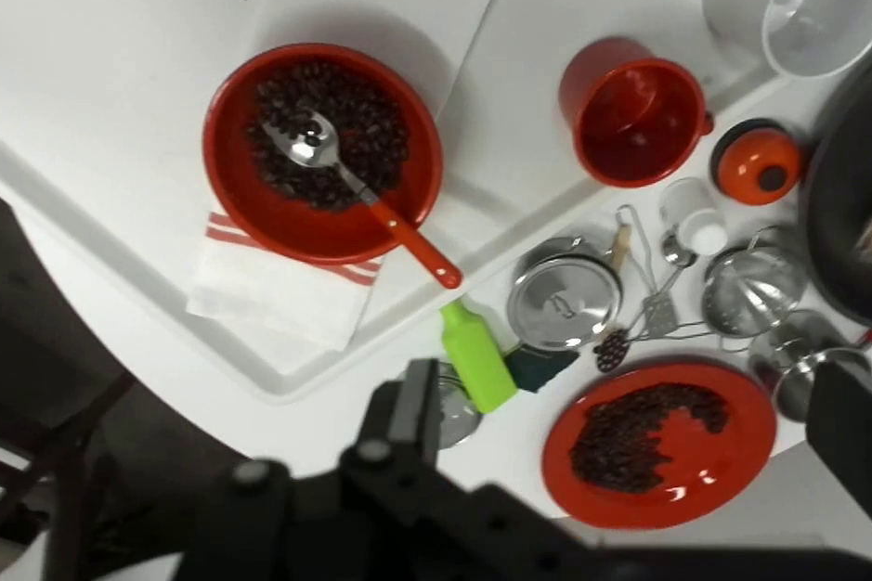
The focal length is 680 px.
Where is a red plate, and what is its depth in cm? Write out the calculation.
Position in the image: (566, 437)
Edge pixels: (545, 484), (771, 405)
Apparent size = √((771 - 545)² + (484 - 405)²) = 239 px
Actual size ≈ 23.8 cm
Depth = focal length · actual size / apparent size = 680 · 23.8 / 239 = 67.7 cm
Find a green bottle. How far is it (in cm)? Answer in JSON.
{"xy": [475, 356], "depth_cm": 57.9}
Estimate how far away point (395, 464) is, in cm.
11.3
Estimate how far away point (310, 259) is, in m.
0.510
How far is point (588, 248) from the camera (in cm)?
57.4
